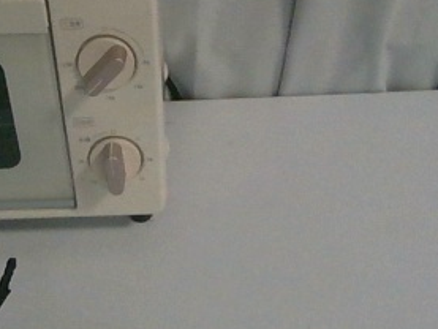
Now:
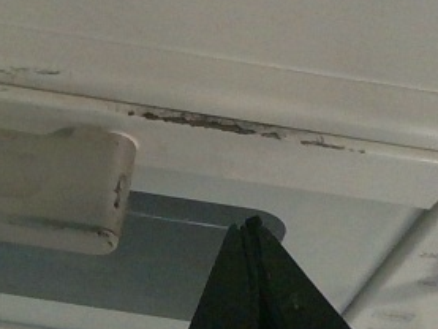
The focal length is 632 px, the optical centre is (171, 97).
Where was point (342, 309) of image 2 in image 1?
[62, 128]
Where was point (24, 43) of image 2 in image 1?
out of view
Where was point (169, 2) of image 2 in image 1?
out of view
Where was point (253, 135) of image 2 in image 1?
out of view
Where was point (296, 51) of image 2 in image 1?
out of view
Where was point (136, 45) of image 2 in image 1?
out of view
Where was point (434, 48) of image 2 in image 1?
out of view
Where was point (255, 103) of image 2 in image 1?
out of view
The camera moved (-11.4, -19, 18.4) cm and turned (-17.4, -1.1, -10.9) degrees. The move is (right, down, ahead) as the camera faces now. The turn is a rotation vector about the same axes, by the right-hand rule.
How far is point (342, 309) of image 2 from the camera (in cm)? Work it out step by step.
Same point in image 1: (62, 128)
Lens distortion: small
Corrected for the turn = (62, 128) rotated by (17.4, 1.1, 10.9) degrees = (85, -87)
Parallax in y = -87 − 309 = -396 px
Pixels from centre = -87 − 97 = -184 px
Depth = (focal length × move down − pixels from centre × move ahead) / parallax = (632 × (-19) − (-184) × 18.4) / (-396) = (-12008 − (-3385.6)) / (-396) = -8622.4 / (-396) = 21.8 cm
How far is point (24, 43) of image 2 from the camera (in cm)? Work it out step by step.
Same point in image 1: out of view, so can't triangulate
Estimated depth ≈ 14.3 cm
